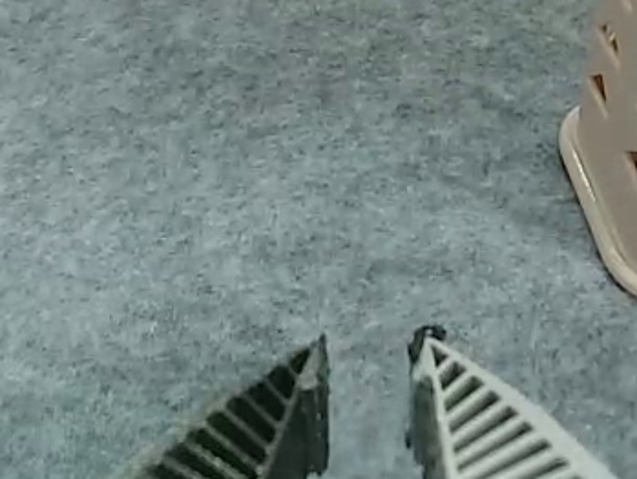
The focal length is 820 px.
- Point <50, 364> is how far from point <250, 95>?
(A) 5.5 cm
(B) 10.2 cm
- B
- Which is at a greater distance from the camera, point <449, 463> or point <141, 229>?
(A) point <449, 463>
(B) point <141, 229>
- B
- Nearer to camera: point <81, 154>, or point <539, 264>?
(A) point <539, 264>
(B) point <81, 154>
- A
